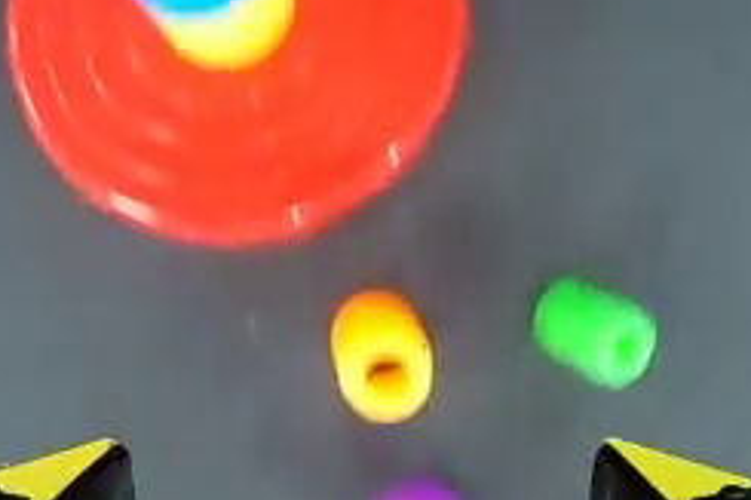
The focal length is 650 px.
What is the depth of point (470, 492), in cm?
24.1
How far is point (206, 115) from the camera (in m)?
0.203
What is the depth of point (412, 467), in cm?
23.9
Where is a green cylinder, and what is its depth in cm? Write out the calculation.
Position in the image: (593, 329)
Edges: (575, 369), (613, 292)
Apparent size = sqrt((613 - 575)^2 + (369 - 292)^2) = 86 px
True size: about 2.8 cm
Distance = focal length * true size / apparent size = 650 * 2.8 / 86 = 21.2 cm
